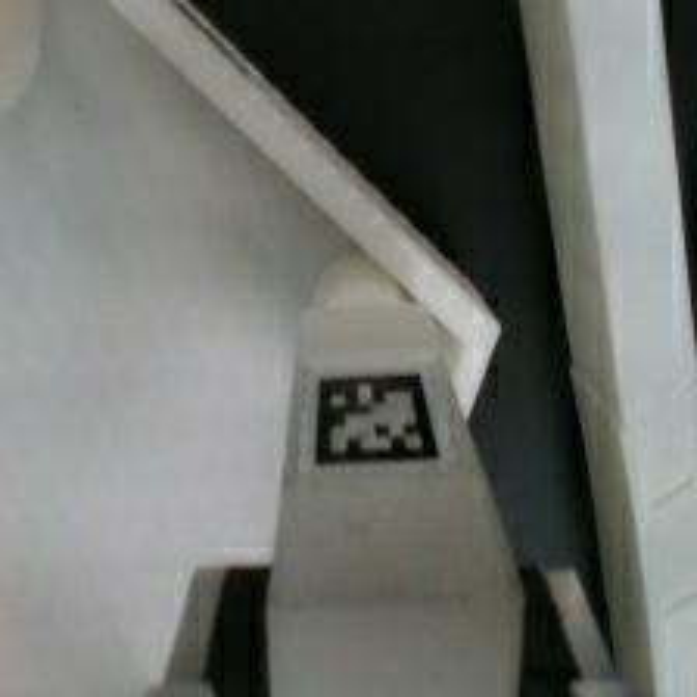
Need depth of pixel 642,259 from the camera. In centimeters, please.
11.8 cm
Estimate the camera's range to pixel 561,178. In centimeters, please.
13.0 cm
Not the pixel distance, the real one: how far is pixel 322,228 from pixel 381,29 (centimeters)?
3.5 cm
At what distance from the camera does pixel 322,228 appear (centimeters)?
14.3 cm
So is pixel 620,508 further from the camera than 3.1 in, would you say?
Yes
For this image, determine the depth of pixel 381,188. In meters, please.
0.143 m
